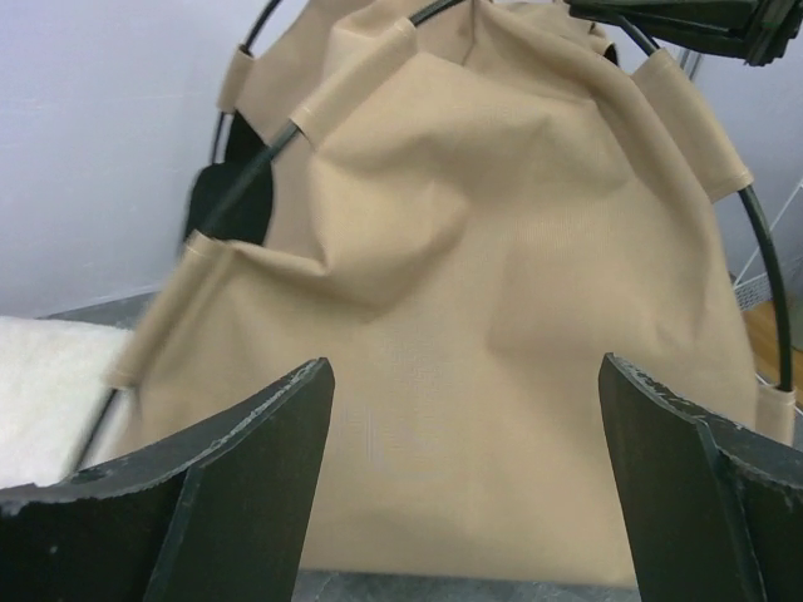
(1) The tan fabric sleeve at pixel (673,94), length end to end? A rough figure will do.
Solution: 7 cm.
